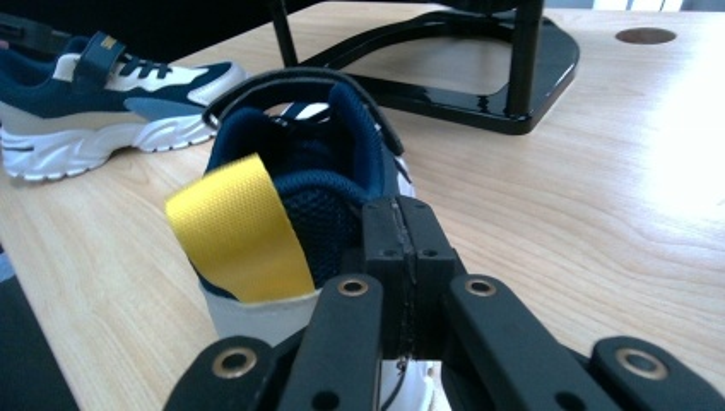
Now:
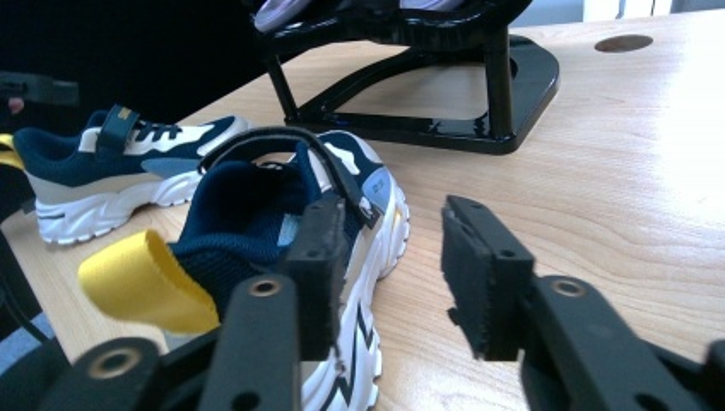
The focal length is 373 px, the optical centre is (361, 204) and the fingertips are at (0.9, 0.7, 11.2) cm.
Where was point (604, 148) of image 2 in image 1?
[621, 139]
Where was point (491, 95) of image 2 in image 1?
[514, 69]
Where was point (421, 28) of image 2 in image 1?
out of view
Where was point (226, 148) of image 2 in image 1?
[241, 91]
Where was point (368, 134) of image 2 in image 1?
[376, 99]
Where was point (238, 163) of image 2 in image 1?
[255, 111]
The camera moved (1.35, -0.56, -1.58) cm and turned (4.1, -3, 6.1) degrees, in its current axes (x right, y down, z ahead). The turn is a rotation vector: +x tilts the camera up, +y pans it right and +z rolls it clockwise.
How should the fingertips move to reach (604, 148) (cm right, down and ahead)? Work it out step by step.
Same point in image 1: (621, 139)
Lens distortion: small
With the camera's turn undone = (621, 139) rotated by (-4.1, 3, -6.1) degrees = (640, 135)
Shift in x = 640 - 604 = 36 px
Pixels from centre = 640 - 361 = 279 px
Depth = (focal length × move right - pixels from centre × move ahead) / shift = (373 × 1.35 - 279 × (-1.58)) / 36 = (503.55 - (-440.82)) / 36 = 944.37 / 36 = 26.2 cm
Right of the camera = (x - centre x) × depth / focal length = (604 - 361) × 26.2 / 373 = 17.1 cm
Down from the camera = (y - centre y) × depth / focal length = (148 - 204) × 26.2 / 373 = -3.9 cm
Offset = (right, down, depth) - fingertips = (17.1, -3.9, 26.2) - (0.9, 0.7, 11.2) = (16.2, -4.6, 15.0) cm
Between the fingers? no
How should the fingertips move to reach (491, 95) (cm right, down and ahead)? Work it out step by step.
Same point in image 1: (514, 69)
Lens distortion: small
With the camera's turn undone = (514, 69) rotated by (-4.1, 3, -6.1) degrees = (519, 80)
Shift in x = 519 - 491 = 28 px
Pixels from centre = 519 - 361 = 158 px
Depth = (focal length × move right - pixels from centre × move ahead) / shift = (373 × 1.35 - 158 × (-1.58)) / 28 = (503.55 - (-249.64)) / 28 = 753.19 / 28 = 26.9 cm
Right of the camera = (x - centre x) × depth / focal length = (491 - 361) × 26.9 / 373 = 9.4 cm
Down from the camera = (y - centre y) × depth / focal length = (95 - 204) × 26.9 / 373 = -7.9 cm
Offset = (right, down, depth) - fingertips = (9.4, -7.9, 26.9) - (0.9, 0.7, 11.2) = (8.5, -8.6, 15.7) cm
Between the fingers? no
